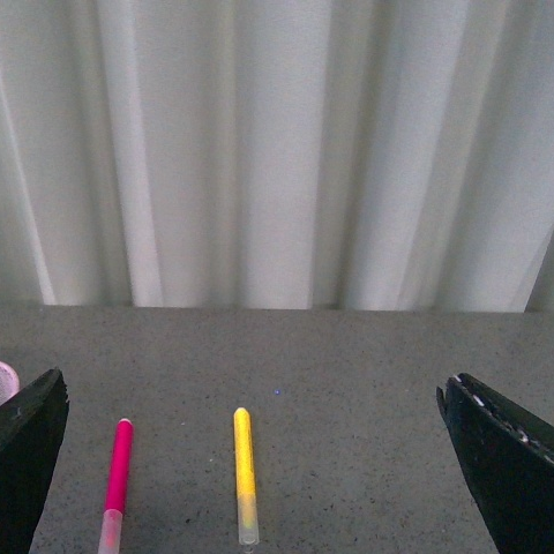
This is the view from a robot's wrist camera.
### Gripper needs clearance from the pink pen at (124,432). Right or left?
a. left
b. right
b.

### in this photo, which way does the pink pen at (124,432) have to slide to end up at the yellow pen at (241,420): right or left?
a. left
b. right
b.

